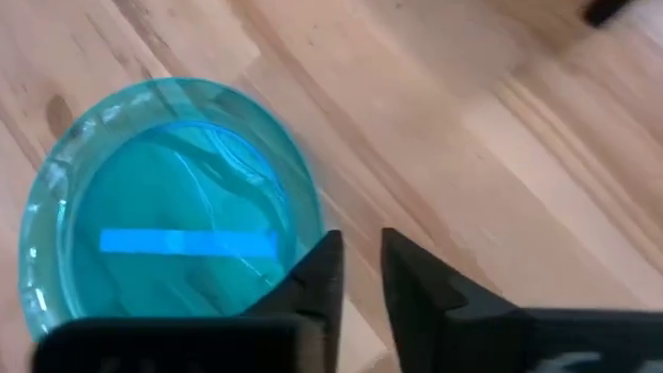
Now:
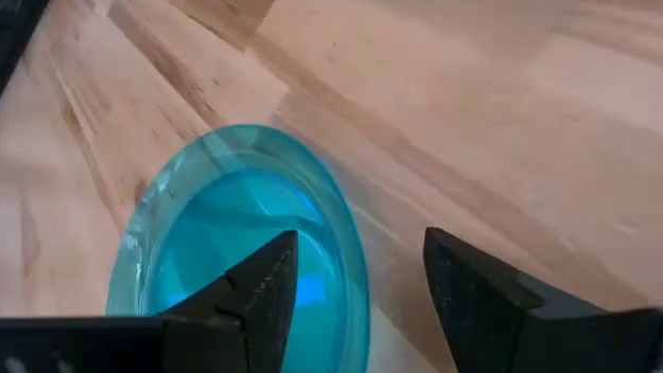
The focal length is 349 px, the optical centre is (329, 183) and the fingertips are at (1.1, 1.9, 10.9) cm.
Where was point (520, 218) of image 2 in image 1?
[433, 217]
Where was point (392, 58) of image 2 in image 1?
[367, 62]
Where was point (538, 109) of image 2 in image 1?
[464, 147]
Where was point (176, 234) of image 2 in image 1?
[114, 165]
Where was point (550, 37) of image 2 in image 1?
[485, 94]
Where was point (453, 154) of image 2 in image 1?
[398, 160]
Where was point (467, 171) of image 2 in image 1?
[405, 175]
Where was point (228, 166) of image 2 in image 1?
[183, 113]
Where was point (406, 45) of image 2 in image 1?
[381, 55]
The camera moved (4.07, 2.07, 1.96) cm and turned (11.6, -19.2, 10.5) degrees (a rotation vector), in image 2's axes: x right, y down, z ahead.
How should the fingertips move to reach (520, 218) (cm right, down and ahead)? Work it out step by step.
Same point in image 1: (433, 217)
Lens distortion: small
Without the rotation = (433, 217) rotated by (-11.6, 19.2, -10.5) degrees = (602, 268)
Disparity in x = 602 − 520 = 82 px
Pixels from centre = 602 − 329 = 273 px
Depth = (focal length × move right − pixels from centre × move ahead) ÷ disparity = (349 × 4.07 − 273 × 1.96) ÷ 82 = (1420.43 − 535.08) ÷ 82 = 885.35 ÷ 82 = 10.8 cm
Right of the camera = (x − centre x) × depth ÷ focal length = (520 − 329) × 10.8 ÷ 349 = 5.9 cm
Down from the camera = (y − centre y) × depth ÷ focal length = (218 − 183) × 10.8 ÷ 349 = 1.1 cm
Offset = (right, down, depth) − fingertips = (5.9, 1.1, 10.8) − (1.1, 1.9, 10.9) = (4.8, -0.8, -0.1) cm
Between the fingers? maybe
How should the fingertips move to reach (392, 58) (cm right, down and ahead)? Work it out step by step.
Same point in image 1: (367, 62)
Lens distortion: small
Without the rotation = (367, 62) rotated by (-11.6, 19.2, -10.5) degrees = (471, 114)
Disparity in x = 471 − 392 = 79 px
Pixels from centre = 471 − 329 = 142 px
Depth = (focal length × move right − pixels from centre × move ahead) ÷ disparity = (349 × 4.07 − 142 × 1.96) ÷ 79 = (1420.43 − 278.32) ÷ 79 = 1142.11 ÷ 79 = 14.5 cm
Right of the camera = (x − centre x) × depth ÷ focal length = (392 − 329) × 14.5 ÷ 349 = 2.6 cm
Down from the camera = (y − centre y) × depth ÷ focal length = (58 − 183) × 14.5 ÷ 349 = -5.2 cm
Offset = (right, down, depth) − fingertips = (2.6, -5.2, 14.5) − (1.1, 1.9, 10.9) = (1.5, -7.1, 3.6) cm
Between the fingers? no
